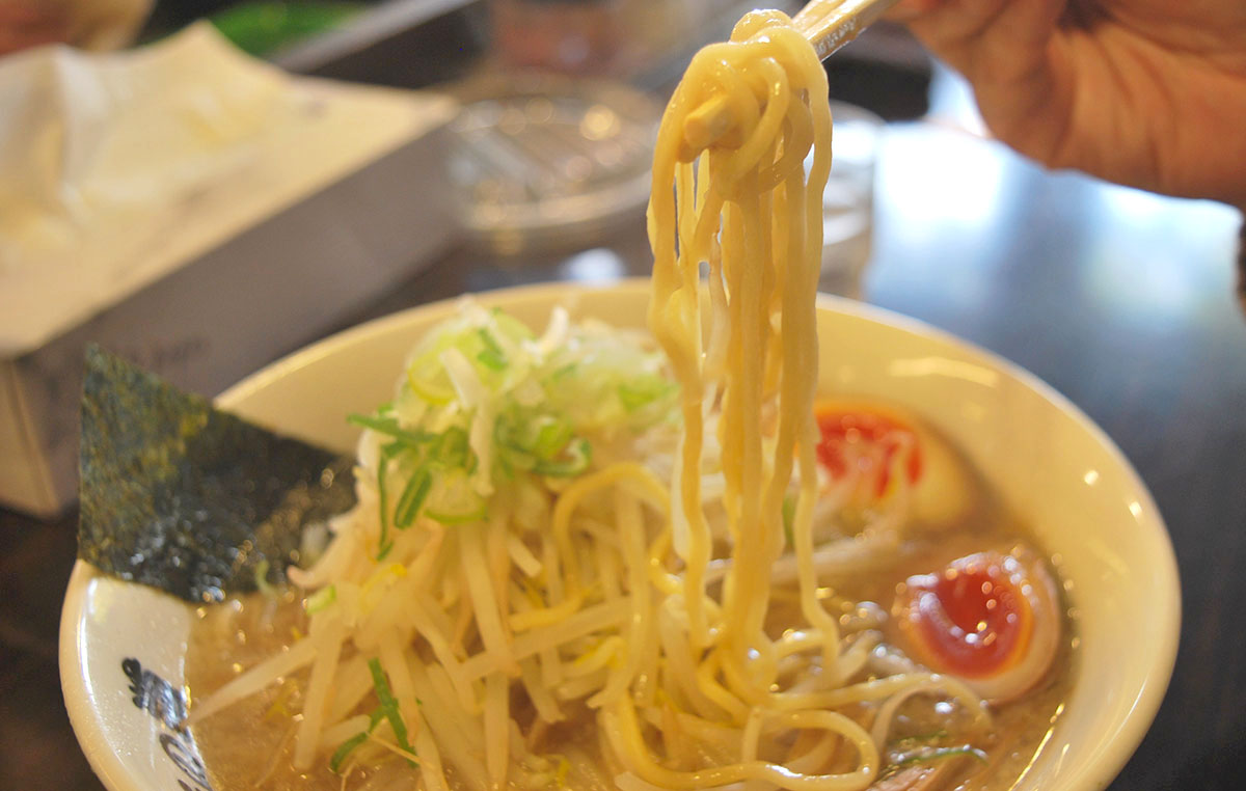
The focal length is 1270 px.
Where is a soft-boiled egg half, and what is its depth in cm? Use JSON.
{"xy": [984, 621], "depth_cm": 28.9}
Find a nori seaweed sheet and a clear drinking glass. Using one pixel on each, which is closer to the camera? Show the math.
Nori seaweed sheet: pixel (193, 486), depth ~ 30.2 cm
Clear drinking glass: pixel (849, 200), depth ~ 44.8 cm
Compare the depths: 30.2 < 44.8
Answer: nori seaweed sheet
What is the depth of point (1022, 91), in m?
0.321
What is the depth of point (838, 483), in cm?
32.1
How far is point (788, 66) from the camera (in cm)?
22.0
